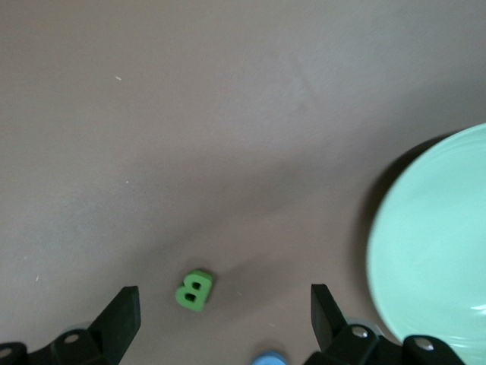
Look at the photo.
Input: What is the projected distance from the fingertips to the mint green plate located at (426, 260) along the approach direction, in centimeters?
Output: 7.5 centimeters
Input: What lateral offset do the fingertips have to make up to be aligned with the mint green plate, in centimeters?
Output: 16.2 centimeters right
